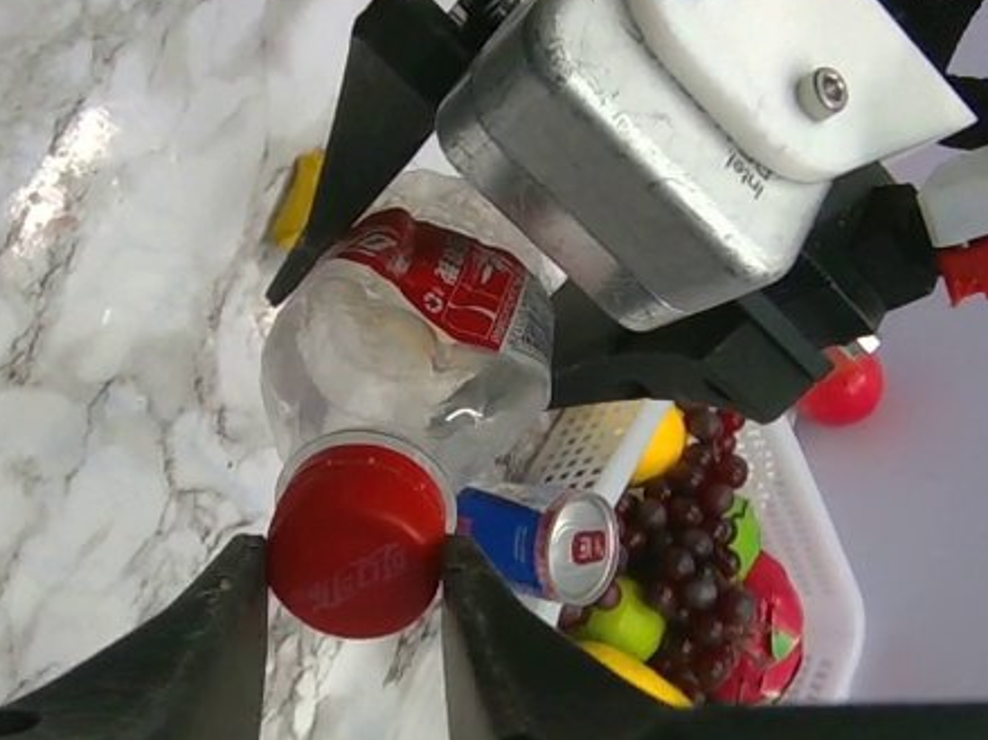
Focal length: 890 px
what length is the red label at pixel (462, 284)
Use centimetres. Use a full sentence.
A ruler laid along the red label at pixel (462, 284) would read about 4.0cm.
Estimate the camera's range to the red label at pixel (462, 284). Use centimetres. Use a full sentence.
In camera coordinates, the red label at pixel (462, 284) has a depth of 19.2cm.
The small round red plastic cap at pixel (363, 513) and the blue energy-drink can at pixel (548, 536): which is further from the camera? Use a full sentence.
Of the small round red plastic cap at pixel (363, 513) and the blue energy-drink can at pixel (548, 536), the camera is farther from the blue energy-drink can.
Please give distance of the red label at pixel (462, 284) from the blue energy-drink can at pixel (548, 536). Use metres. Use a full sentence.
The straight-line distance between the red label at pixel (462, 284) and the blue energy-drink can at pixel (548, 536) is 0.213m.
